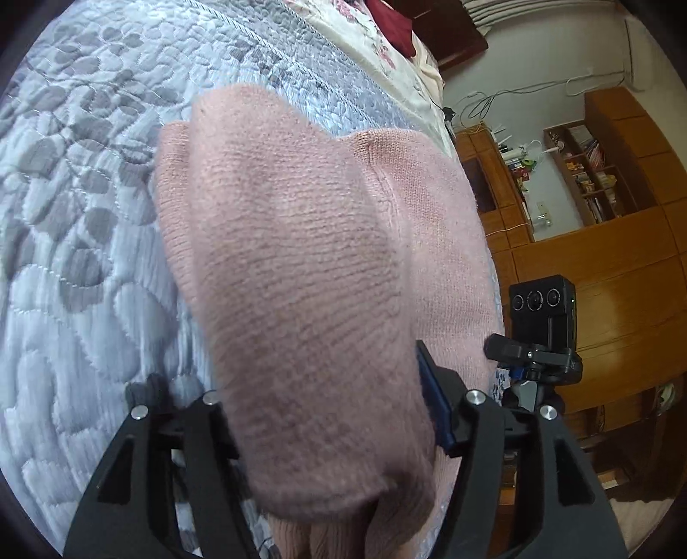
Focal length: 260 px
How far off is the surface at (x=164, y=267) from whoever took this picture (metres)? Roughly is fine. 0.09 meters
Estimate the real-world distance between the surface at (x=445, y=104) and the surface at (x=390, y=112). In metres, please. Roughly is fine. 1.91 meters
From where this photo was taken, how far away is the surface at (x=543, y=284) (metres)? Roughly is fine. 0.22 meters
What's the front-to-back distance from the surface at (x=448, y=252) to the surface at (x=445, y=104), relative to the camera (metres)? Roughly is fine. 1.54 meters
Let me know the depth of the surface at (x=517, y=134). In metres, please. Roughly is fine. 1.83 meters
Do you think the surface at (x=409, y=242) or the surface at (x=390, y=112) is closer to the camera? the surface at (x=409, y=242)
